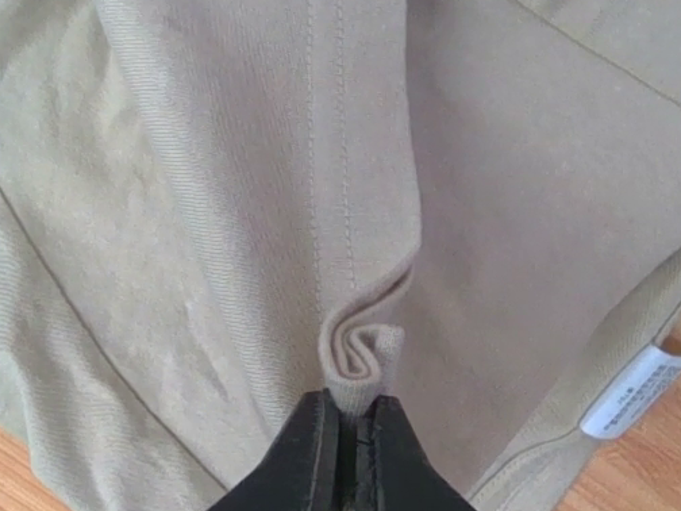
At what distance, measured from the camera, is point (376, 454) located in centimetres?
10.9

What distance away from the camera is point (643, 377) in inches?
9.81

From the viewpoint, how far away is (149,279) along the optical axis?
27.1 centimetres

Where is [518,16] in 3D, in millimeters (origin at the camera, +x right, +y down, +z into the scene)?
(47, -63, 235)

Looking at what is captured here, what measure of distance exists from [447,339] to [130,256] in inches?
4.00

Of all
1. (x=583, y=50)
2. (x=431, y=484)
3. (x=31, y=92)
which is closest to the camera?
(x=431, y=484)

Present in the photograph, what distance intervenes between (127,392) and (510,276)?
12.6cm

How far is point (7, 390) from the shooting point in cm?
27.4

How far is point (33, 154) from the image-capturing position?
26.8 centimetres

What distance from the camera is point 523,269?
0.243 m

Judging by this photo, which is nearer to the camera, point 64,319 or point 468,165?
point 468,165

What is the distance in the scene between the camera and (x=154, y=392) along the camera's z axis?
27.4cm

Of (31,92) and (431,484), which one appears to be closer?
(431,484)

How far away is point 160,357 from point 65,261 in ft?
0.138

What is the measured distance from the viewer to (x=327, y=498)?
0.096 meters

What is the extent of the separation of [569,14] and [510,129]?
0.108 ft

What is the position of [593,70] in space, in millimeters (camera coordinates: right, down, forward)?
(67, -49, 234)

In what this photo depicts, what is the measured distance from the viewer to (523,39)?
0.773ft

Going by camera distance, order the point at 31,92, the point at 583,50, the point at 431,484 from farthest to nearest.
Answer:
the point at 31,92, the point at 583,50, the point at 431,484

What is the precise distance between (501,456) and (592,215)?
7.4cm

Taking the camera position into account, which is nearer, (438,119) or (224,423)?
(438,119)

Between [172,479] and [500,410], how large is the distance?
0.107 m

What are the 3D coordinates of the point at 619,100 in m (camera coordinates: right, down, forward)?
(0.074, -0.041, 0.233)
